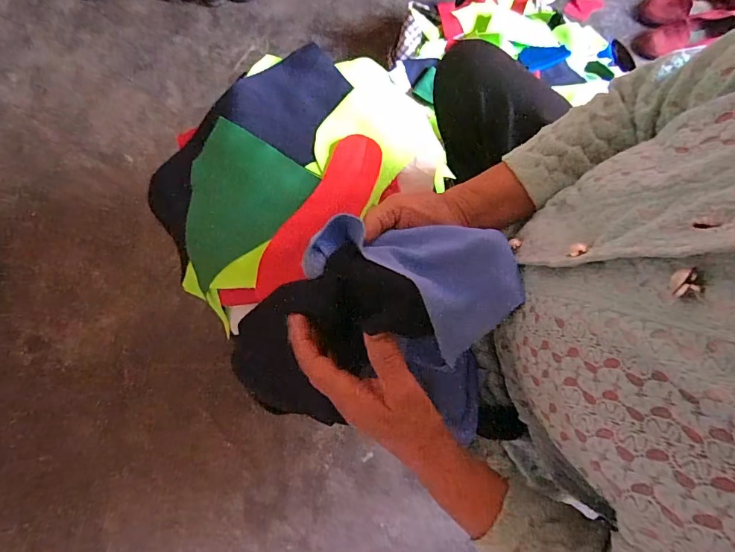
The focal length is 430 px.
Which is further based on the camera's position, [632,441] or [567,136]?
[567,136]

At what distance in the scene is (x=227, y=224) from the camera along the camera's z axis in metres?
0.50

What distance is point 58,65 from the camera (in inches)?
41.66

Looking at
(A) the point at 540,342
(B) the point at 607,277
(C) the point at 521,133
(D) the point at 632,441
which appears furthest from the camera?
(C) the point at 521,133

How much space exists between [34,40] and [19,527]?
1.08 m

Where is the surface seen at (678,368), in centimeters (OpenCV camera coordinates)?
(14.5, 4.2, 19.3)

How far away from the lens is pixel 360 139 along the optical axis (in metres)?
0.48

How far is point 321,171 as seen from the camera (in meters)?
0.49

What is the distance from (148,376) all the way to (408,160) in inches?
27.78

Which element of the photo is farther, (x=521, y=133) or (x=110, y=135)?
(x=110, y=135)

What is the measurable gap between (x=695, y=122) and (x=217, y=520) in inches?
36.79

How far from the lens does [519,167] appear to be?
0.37 metres

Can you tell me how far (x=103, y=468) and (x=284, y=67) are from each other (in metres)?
0.80

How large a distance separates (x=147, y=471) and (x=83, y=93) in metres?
0.86

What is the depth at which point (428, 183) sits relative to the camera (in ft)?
1.57

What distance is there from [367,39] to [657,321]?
3.436ft

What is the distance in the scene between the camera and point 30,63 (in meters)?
1.06

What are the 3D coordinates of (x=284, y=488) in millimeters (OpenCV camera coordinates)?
(-152, 397, 861)

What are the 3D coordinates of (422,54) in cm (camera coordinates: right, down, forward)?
(12.6, -49.8, 91.1)

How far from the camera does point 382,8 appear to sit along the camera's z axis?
1031 mm

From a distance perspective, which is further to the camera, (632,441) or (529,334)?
(529,334)

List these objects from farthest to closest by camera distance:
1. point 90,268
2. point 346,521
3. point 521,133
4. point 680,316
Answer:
point 90,268 > point 346,521 > point 521,133 > point 680,316

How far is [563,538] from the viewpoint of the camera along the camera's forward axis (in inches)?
12.17
